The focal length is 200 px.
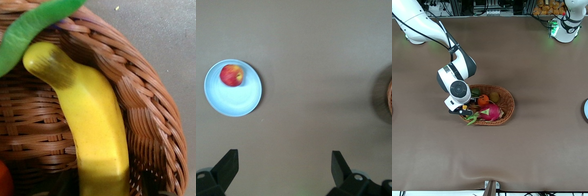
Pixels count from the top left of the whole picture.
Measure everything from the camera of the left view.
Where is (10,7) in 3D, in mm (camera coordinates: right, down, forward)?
(-39, -41, 98)

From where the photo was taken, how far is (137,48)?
17.4cm

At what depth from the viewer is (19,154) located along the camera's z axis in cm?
17.9

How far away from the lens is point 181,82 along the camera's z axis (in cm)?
18.1

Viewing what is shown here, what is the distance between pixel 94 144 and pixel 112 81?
41 mm

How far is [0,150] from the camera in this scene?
0.178 meters

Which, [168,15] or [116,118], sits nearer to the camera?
[116,118]

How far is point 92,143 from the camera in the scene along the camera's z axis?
0.130 m

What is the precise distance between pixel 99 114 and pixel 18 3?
0.069 meters

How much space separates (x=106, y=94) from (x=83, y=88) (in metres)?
0.017

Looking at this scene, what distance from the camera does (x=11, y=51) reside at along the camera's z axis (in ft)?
0.308

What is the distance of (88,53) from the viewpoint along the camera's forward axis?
112mm

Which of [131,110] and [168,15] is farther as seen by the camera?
[168,15]

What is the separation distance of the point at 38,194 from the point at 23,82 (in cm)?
8.1

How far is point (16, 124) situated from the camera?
17.2cm

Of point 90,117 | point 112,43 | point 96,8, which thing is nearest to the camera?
point 112,43

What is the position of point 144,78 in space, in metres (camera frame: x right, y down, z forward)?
(0.025, -0.010, 0.107)
